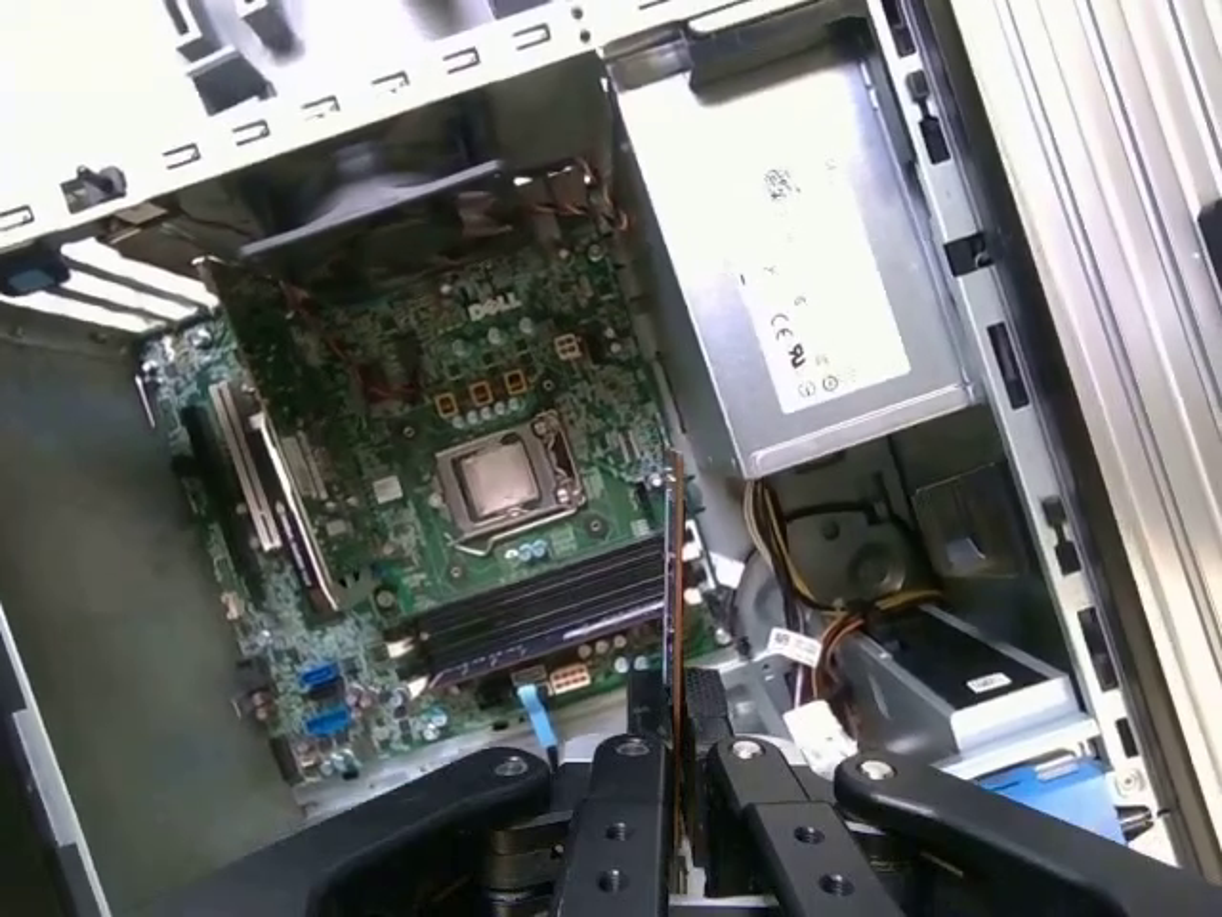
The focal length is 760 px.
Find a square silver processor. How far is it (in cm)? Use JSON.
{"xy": [510, 478], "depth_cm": 37.9}
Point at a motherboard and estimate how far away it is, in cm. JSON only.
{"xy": [417, 459], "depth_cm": 38.4}
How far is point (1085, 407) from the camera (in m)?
0.22
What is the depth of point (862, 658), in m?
0.33
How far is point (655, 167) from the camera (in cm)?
23.7
